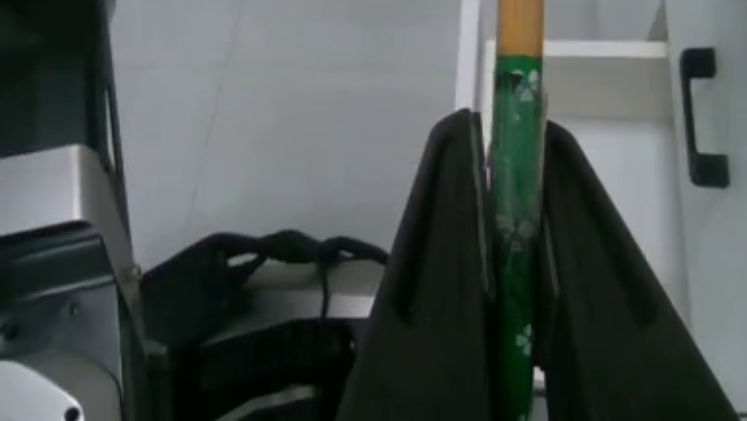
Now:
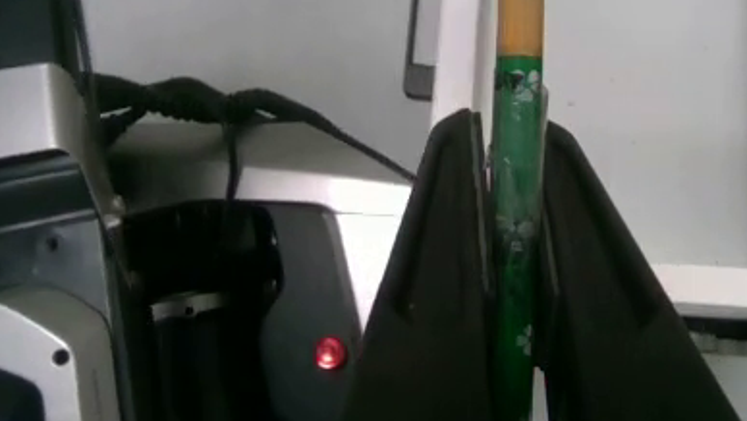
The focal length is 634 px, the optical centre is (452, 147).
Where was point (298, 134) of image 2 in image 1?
[371, 268]
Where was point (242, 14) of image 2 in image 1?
[324, 165]
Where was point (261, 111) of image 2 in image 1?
[343, 251]
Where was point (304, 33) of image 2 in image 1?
[371, 179]
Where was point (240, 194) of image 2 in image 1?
[330, 313]
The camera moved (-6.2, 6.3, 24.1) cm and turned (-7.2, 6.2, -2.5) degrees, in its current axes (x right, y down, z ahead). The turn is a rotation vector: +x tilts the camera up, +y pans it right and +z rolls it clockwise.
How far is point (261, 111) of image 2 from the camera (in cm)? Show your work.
Match in image 1: (343, 251)
Lens distortion: small
Without the rotation = (343, 251) rotated by (7.2, -6.2, 2.5) degrees = (270, 166)
Shift in y = 166 - 111 = 55 px
Pixels from centre = 166 - 147 = 19 px
Depth = (focal length * move down - pixels from centre * move ahead) / shift = (634 * 6.3 - 19 * 24.1) / 55 = (3994.2 - 457.9) / 55 = 3536.3 / 55 = 64.3 cm
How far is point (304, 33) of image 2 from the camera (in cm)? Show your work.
Match in image 1: (371, 179)
Lens distortion: small
Without the rotation = (371, 179) rotated by (7.2, -6.2, 2.5) degrees = (300, 94)
Shift in y = 94 - 33 = 61 px
Pixels from centre = 94 - 147 = -53 px
Depth = (focal length * move down - pixels from centre * move ahead) / shift = (634 * 6.3 - (-53) * 24.1) / 61 = (3994.2 - (-1277.3)) / 61 = 5271.5 / 61 = 86.4 cm
